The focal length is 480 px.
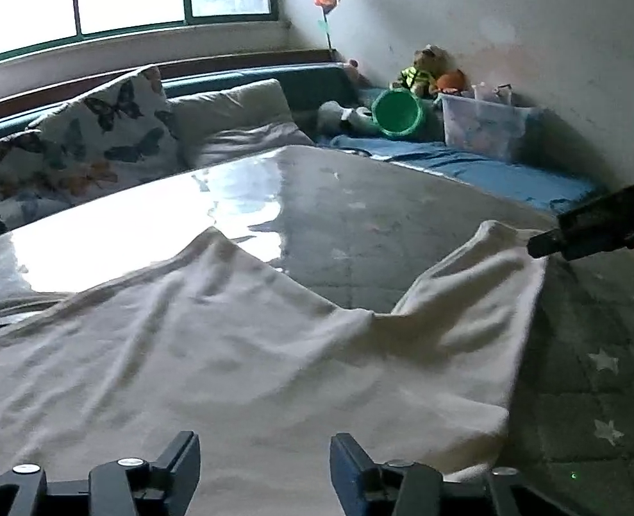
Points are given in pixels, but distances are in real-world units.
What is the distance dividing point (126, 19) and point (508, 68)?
206.9 centimetres

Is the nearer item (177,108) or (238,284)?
(238,284)

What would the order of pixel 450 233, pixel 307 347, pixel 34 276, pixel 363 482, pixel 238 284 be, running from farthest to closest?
1. pixel 450 233
2. pixel 34 276
3. pixel 238 284
4. pixel 307 347
5. pixel 363 482

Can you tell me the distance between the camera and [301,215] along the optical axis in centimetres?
49.7

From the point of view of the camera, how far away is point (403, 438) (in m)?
0.211

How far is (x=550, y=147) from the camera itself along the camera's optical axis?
1.861 m

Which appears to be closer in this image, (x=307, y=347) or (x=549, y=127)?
(x=307, y=347)

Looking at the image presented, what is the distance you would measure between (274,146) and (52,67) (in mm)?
1337

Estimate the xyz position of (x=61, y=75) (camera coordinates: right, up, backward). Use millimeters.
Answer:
(-1315, 1026, -2152)

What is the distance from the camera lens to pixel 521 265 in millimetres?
383

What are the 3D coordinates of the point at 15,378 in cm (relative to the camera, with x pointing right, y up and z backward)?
(-19.5, -7.4, -25.7)

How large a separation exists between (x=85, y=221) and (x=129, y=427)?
36.3 cm

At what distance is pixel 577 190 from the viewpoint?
1579mm

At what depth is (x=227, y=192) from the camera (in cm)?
57.9

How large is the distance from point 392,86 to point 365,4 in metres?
0.560

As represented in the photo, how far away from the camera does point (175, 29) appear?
2479 mm

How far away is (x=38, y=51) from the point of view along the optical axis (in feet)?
6.943

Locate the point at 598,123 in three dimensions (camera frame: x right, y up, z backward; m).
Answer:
(1.151, 0.582, -1.649)

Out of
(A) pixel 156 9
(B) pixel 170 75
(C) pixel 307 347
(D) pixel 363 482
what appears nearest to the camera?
(D) pixel 363 482

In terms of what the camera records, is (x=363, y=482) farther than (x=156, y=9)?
No

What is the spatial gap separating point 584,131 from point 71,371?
202.1 centimetres

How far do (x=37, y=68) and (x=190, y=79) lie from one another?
2.886 ft

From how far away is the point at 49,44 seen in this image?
2153 millimetres
